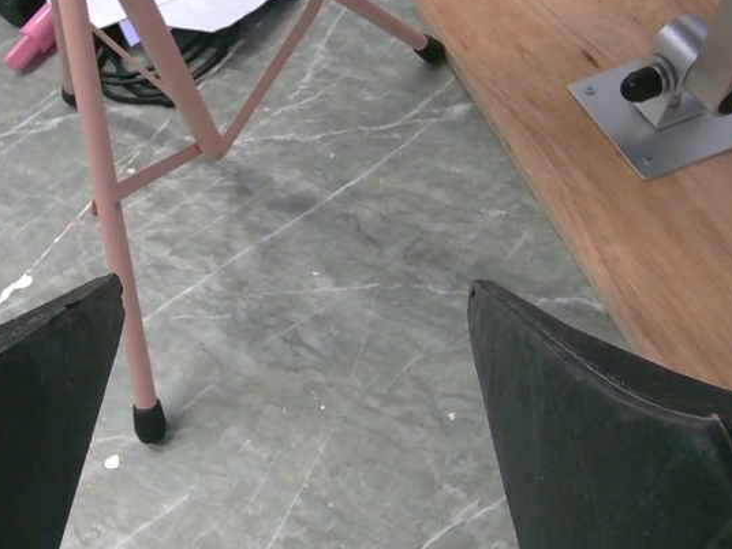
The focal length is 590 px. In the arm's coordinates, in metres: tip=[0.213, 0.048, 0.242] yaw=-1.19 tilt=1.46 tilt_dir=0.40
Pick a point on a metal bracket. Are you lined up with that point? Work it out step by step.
Metal bracket: at (673, 99)
Where the gripper would land if it went straight down: (389, 474)
Offset right in the image ~ 0.209 m
Offset up in the image ~ 0.218 m
Image right, in the arm's axes = (cos(yaw), sin(yaw)) = (cos(-1.19), sin(-1.19)) = (0.372, -0.928)
Image up, in the arm's axes = (-sin(yaw), cos(yaw)) = (0.928, 0.372)
Move = offset right * image right + offset up * image up = 0.209 * (0.372, -0.928) + 0.218 * (0.928, 0.372) = (0.280, -0.113) m
New position = tip + move = (0.213, 0.048) + (0.280, -0.113) = (0.493, -0.065) m
Distance to move = sqrt(0.280**2 + (-0.113)**2) = 0.302 m
Lined up (within 0.02 m)? 0.302 >= 0.02, so no
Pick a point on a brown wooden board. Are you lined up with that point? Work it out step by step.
Brown wooden board: at (680, 194)
Where the gripper would land if it went straight down: (389, 474)
Offset right in the image ~ 0.205 m
Offset up in the image ~ 0.163 m
Image right, in the arm's axes = (cos(yaw), sin(yaw)) = (cos(-1.19), sin(-1.19)) = (0.372, -0.928)
Image up, in the arm's axes = (-sin(yaw), cos(yaw)) = (0.928, 0.372)
Move = offset right * image right + offset up * image up = 0.205 * (0.372, -0.928) + 0.163 * (0.928, 0.372) = (0.228, -0.130) m
New position = tip + move = (0.213, 0.048) + (0.228, -0.130) = (0.441, -0.082) m
Distance to move = sqrt(0.228**2 + (-0.130)**2) = 0.262 m
Lined up (within 0.02 m)? 0.262 >= 0.02, so no
